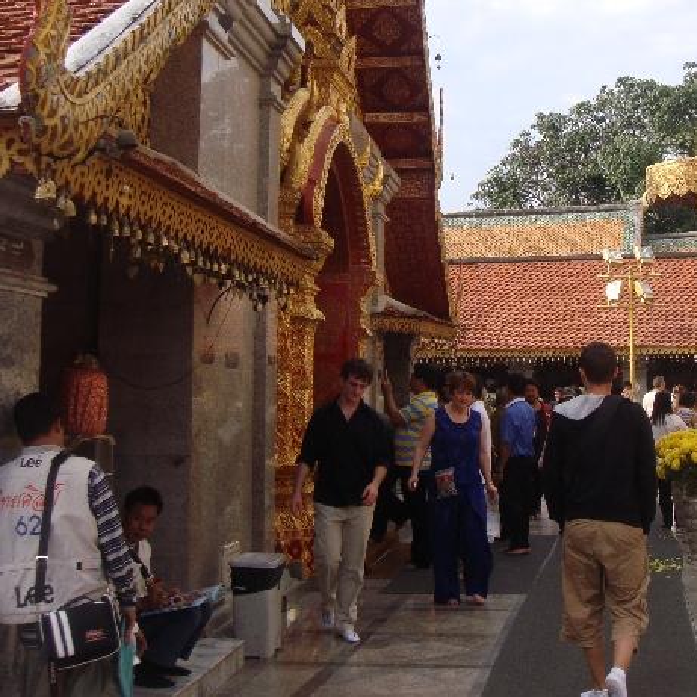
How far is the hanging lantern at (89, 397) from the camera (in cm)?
513.7
